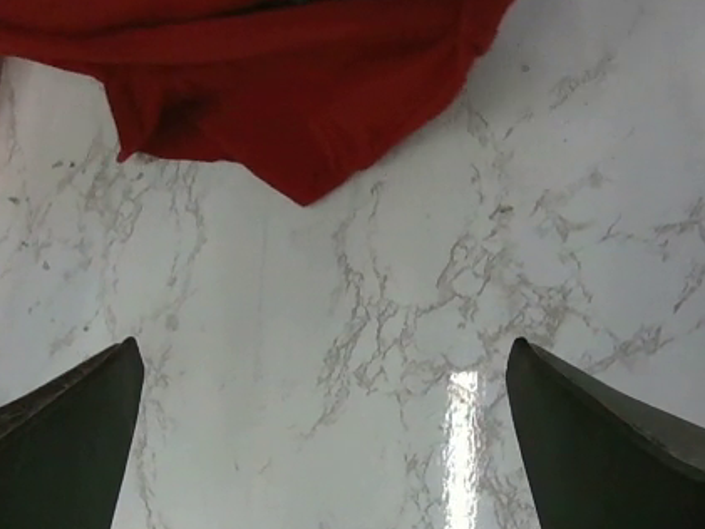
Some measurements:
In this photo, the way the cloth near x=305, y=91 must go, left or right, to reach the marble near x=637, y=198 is right.
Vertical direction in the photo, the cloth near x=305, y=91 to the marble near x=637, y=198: down.
